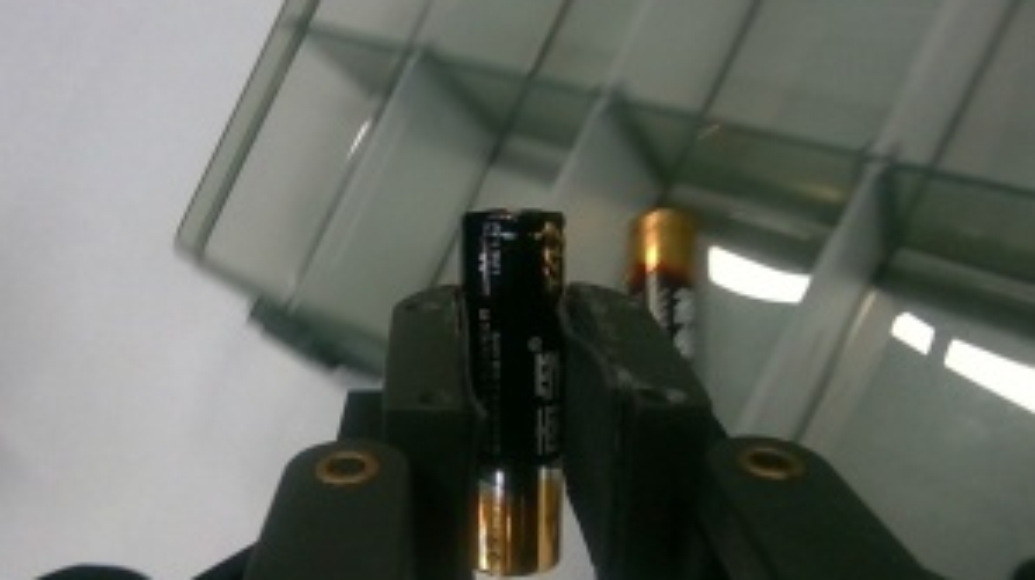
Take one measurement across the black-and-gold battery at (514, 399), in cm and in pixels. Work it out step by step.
True span ≈ 4.6 cm
Edge pixels: (514, 213), (514, 574)
Span in the image = 574 − 213 = 361 px
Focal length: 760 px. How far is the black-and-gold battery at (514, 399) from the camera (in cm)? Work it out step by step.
Distance from the camera = focal length × true span / span in the image = 760 × 4.6 / 361 = 9.7 cm
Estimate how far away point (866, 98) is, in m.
0.154
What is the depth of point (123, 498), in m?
0.248
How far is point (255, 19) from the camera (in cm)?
26.4
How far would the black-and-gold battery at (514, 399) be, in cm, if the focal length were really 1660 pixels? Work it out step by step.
Distance from the camera = focal length × true span / span in the image = 1660 × 4.6 / 361 = 21.2 cm
